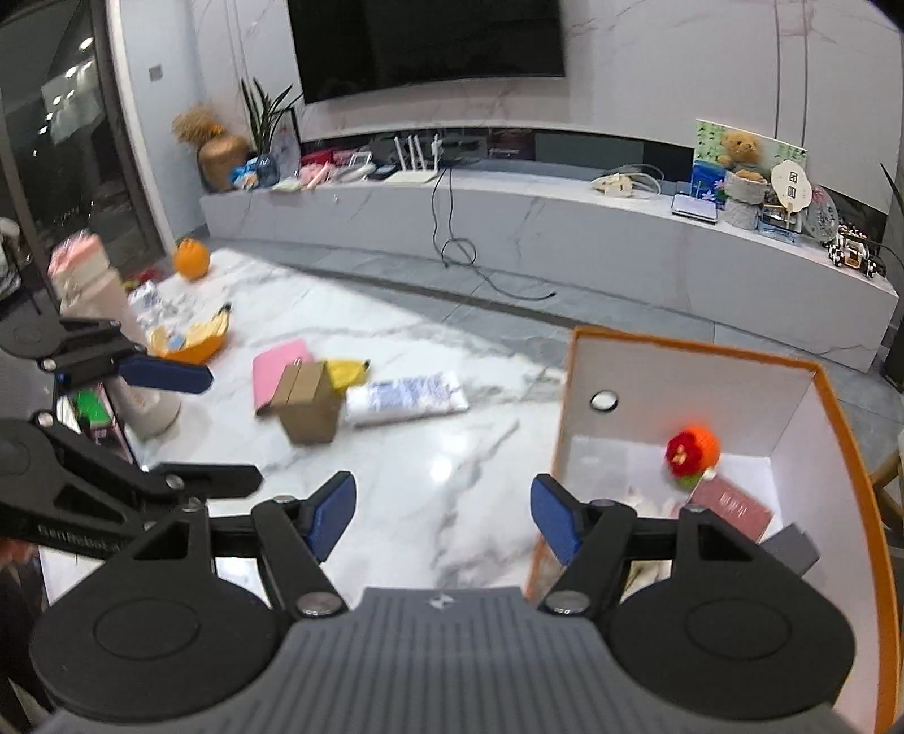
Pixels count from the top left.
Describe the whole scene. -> A black and grey gripper is held over a white marble-patterned table with various small objects on it, and an open box with a white inside and an orange rim is on the right. Behind the table, a long low ledge holds plants, cables and ornaments. A large dark television hangs on the wall above it.
Which is farther away in this picture, the small cardboard box located at (311, 404) or the banana located at (198, 339)? Answer in JSON. -> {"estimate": "banana"}
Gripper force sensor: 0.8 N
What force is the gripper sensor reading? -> The gripper force sensor reads 0.8 N.
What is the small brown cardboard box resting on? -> It is resting on the white marble-patterned table.
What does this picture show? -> It shows a robot gripper in a living room, in front of a marble-patterned table with assorted items and an open box.
